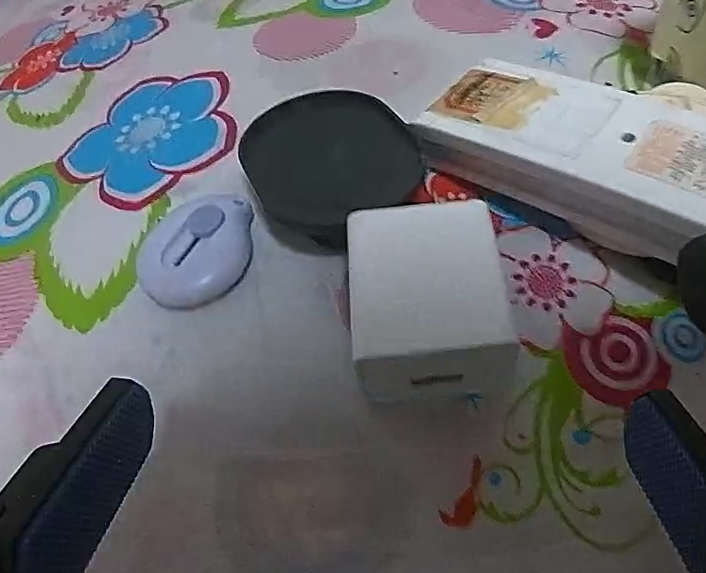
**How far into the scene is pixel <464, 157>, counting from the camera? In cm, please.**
17.4

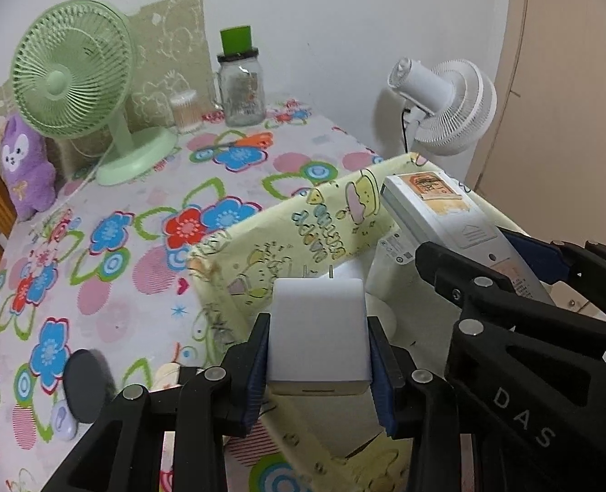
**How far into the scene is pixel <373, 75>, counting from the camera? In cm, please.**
64.8

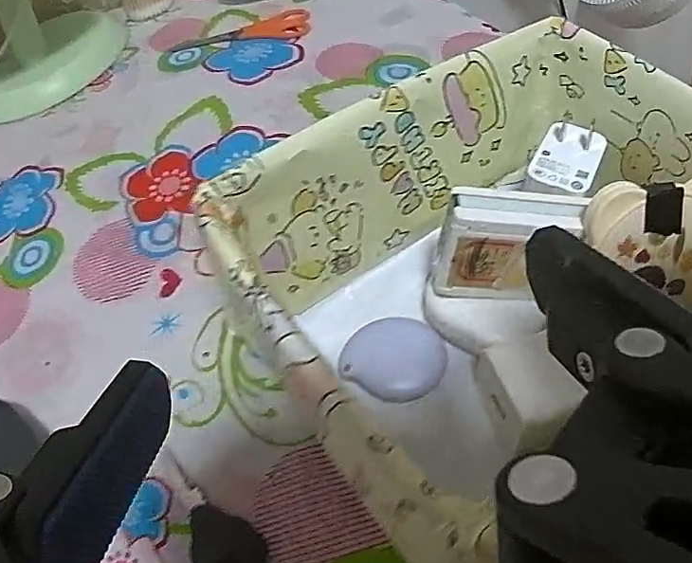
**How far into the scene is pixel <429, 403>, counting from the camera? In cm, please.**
23.9

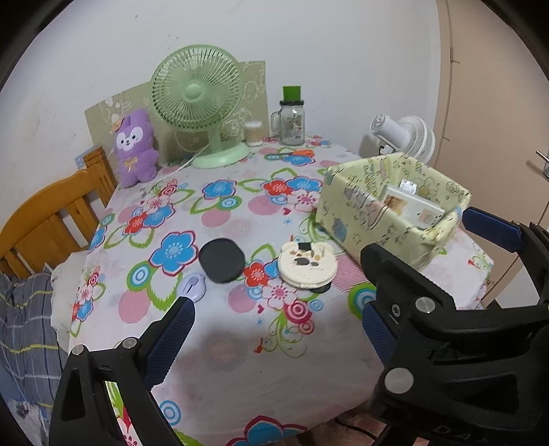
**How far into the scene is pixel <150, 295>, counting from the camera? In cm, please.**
23.9

